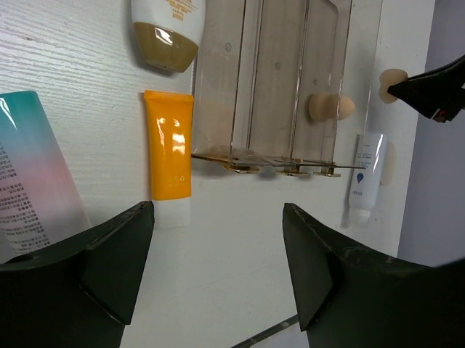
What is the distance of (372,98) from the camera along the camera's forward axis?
1.680 ft

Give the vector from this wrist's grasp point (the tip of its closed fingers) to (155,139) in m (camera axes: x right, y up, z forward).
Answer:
(-0.053, 0.047, 0.083)

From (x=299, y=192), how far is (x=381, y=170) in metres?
0.18

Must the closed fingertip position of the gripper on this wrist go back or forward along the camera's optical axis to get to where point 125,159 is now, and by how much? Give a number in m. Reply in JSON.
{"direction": "forward", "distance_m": 0.080}

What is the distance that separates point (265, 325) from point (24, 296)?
388 millimetres

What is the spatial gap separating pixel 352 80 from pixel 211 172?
24.4cm

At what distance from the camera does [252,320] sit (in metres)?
0.37

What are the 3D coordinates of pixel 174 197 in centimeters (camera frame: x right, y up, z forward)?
(-4.4, -1.8, 24.2)

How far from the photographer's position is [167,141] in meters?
0.24

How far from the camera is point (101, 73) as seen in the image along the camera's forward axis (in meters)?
0.21

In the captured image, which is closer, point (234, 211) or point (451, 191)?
point (234, 211)

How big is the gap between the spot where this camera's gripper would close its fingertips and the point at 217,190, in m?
0.15

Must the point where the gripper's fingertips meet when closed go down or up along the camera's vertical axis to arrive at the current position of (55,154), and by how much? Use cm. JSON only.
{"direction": "up", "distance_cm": 3.0}

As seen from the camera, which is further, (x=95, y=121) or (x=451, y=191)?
(x=451, y=191)

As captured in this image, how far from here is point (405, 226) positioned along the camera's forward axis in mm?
750

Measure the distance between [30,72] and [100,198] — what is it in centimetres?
9.7

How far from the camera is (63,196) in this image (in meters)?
0.17

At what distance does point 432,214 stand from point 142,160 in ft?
2.49

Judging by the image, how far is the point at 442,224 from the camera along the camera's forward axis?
69.4 cm

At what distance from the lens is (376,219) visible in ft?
1.98

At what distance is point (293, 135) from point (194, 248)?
19.1 centimetres

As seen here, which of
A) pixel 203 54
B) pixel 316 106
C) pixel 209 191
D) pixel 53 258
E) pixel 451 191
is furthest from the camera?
pixel 451 191

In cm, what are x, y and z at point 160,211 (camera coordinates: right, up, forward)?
(-5.6, -2.9, 24.0)

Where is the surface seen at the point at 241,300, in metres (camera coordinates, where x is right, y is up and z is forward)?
(0.018, -0.151, 0.347)

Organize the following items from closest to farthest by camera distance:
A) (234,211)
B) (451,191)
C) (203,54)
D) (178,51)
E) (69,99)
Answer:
(69,99) < (178,51) < (203,54) < (234,211) < (451,191)

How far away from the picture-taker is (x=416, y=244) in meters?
0.73

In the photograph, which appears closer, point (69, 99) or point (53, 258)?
point (53, 258)
